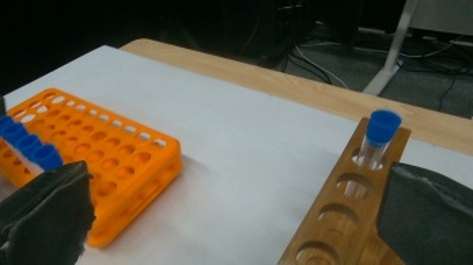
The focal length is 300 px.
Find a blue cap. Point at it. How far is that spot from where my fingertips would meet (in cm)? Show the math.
Where the fingertips would meet: at (226, 173), depth ≈ 11.2 cm
Blue cap: at (385, 122), depth ≈ 17.1 cm
Ahead = object depth - fingertip depth = 17.1 - 11.2 = 5.9 cm
Right of the fingertips ≈ 9.7 cm
Down from the fingertips ≈ -2.6 cm
Distance = √(ahead² + right² + down²) = √(5.9² + 9.7² + (-2.6)²) = 11.6 cm
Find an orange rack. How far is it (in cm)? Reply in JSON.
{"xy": [128, 152], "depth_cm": 30.6}
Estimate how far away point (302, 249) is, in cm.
16.6
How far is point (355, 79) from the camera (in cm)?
155.9
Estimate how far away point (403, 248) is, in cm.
7.5
